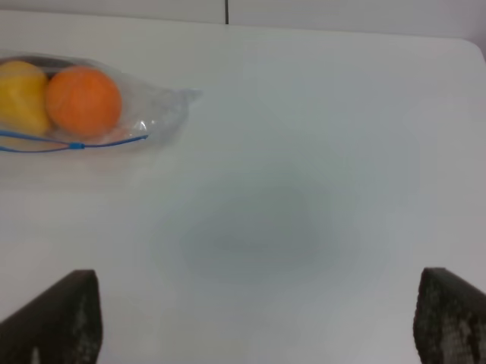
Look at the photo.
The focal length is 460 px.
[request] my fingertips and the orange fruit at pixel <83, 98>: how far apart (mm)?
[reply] 418 millimetres
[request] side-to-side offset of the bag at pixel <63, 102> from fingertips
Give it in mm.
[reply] Left: 190 millimetres
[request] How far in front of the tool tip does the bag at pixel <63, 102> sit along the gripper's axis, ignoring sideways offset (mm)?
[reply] 383 millimetres
